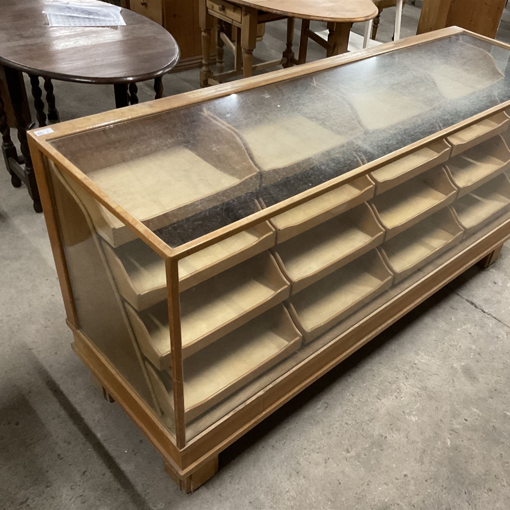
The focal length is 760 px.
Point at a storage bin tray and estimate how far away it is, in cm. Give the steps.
Pixel: (191, 268)
Edge pixels: (115, 280), (274, 241)
Span in the image = √((274 − 115)² + (280 − 241)²) = 164 px
Physical span ≈ 35.8 cm
Depth = focal length × physical span / span in the image = 760 × 35.8 / 164 = 165.9 cm
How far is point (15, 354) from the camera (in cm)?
228.3
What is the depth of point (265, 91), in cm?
207.1
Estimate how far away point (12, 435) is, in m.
2.072
